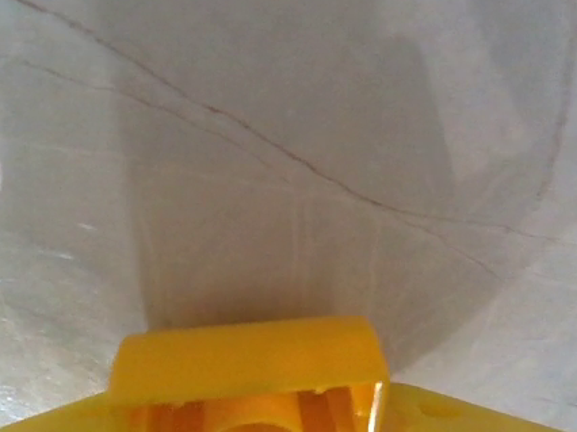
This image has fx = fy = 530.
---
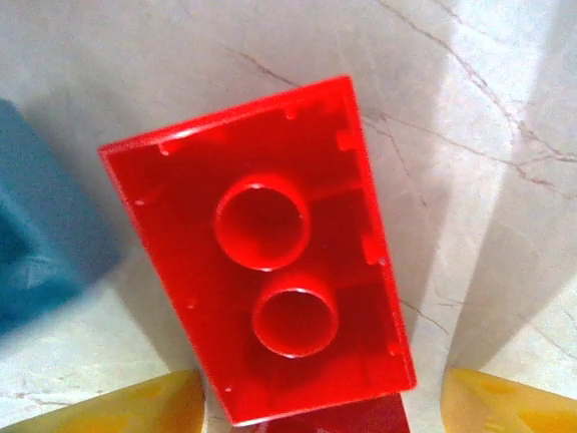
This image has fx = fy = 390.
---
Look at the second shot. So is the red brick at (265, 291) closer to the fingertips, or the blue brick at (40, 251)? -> The red brick, it's closer.
